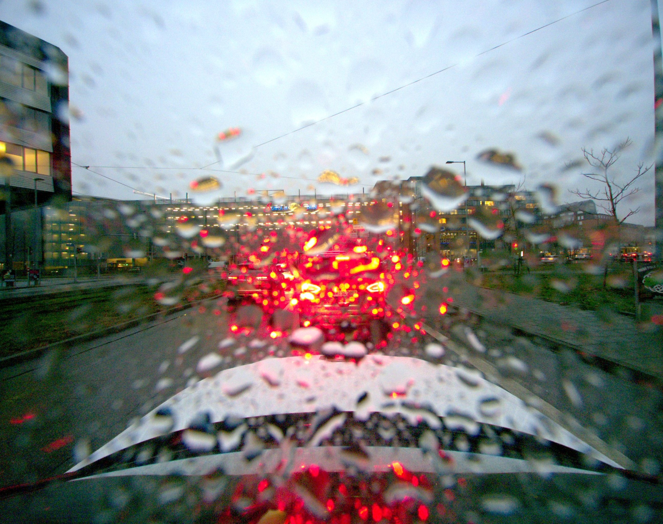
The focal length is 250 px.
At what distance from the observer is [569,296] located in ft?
25.3

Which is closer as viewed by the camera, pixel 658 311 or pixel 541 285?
pixel 658 311

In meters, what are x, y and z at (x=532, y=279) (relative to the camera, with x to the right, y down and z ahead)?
(10.67, 1.00, 13.45)

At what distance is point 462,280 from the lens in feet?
47.2

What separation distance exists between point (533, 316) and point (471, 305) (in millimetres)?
1742

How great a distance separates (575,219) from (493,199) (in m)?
25.7

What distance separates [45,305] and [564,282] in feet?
71.4

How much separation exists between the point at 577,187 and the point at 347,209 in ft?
64.2

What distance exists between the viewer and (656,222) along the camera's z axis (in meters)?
4.98

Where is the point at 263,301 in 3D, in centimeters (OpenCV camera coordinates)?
(-293, 162, 1001)

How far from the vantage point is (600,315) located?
223 inches

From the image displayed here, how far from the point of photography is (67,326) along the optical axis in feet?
19.0

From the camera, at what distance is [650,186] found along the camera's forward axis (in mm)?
5066

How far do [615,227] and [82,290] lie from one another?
2731 cm

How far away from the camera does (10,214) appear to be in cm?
1896

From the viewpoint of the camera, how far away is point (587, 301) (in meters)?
6.97

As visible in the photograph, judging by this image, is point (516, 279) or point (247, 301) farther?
point (516, 279)

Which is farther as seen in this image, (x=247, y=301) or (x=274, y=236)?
(x=274, y=236)

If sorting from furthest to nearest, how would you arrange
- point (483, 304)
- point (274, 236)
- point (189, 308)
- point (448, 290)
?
point (274, 236) → point (448, 290) → point (189, 308) → point (483, 304)

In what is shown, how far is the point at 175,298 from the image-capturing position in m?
10.4

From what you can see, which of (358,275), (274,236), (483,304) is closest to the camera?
(358,275)

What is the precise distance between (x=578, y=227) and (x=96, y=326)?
4391 cm

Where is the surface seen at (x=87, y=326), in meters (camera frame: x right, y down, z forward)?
(-5.81, 1.52, 5.81)
